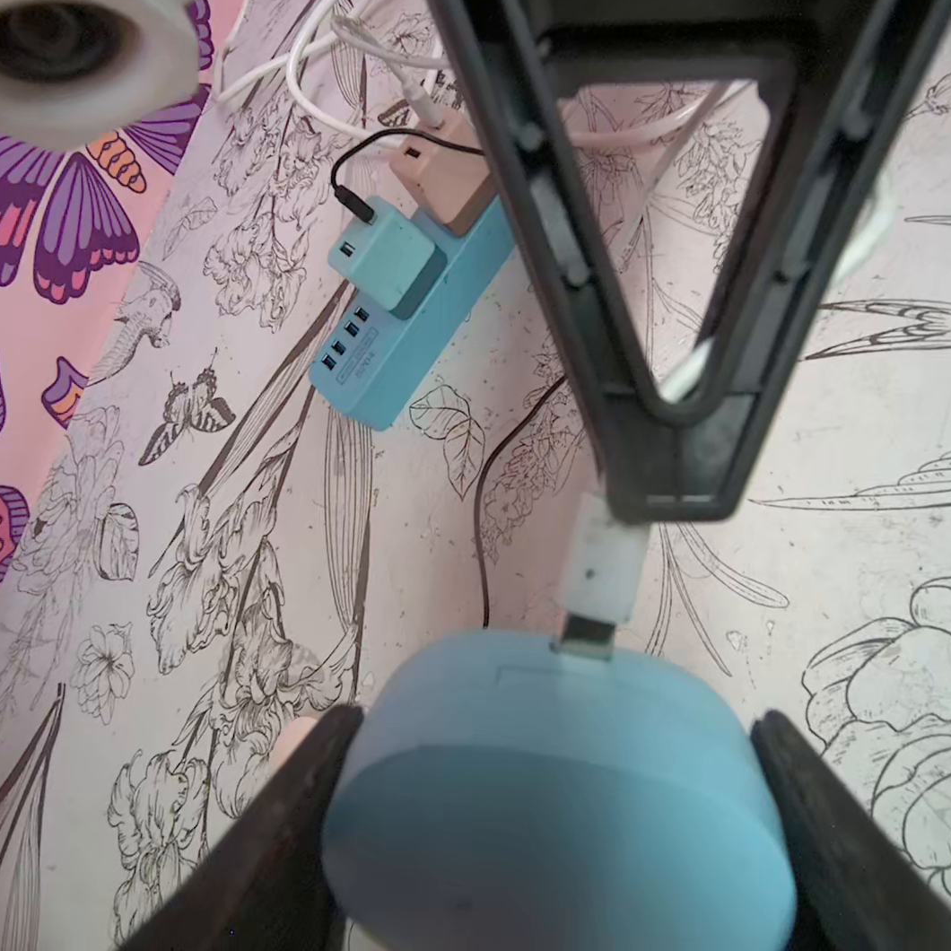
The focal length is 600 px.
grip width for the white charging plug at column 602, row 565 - 10 mm.
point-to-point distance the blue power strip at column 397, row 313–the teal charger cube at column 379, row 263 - 30 mm.
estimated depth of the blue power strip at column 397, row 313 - 316 mm.
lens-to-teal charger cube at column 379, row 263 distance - 294 mm.
